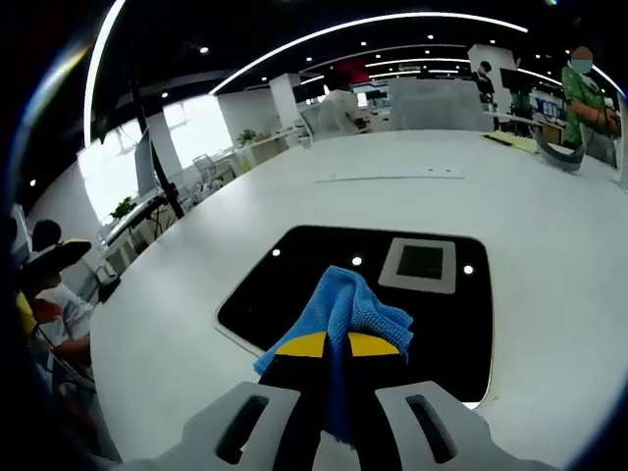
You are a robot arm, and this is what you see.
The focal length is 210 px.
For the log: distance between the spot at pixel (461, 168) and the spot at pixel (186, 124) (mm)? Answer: ~5352 mm.
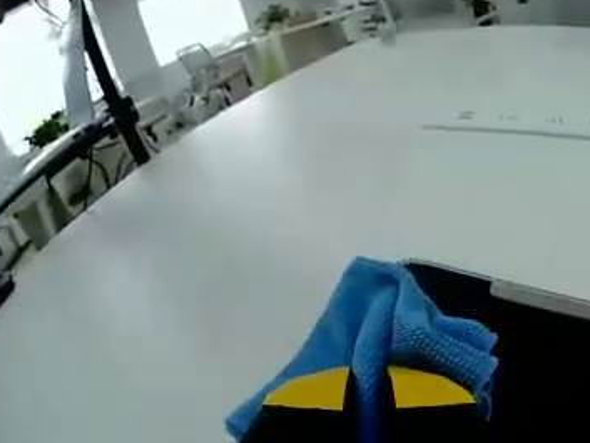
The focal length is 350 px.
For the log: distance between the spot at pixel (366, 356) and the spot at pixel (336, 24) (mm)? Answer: ~4254 mm.
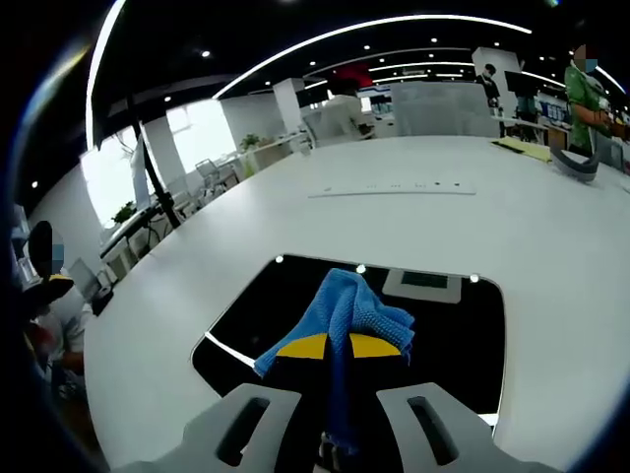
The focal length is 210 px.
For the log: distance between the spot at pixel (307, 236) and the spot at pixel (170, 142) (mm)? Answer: ~5036 mm.
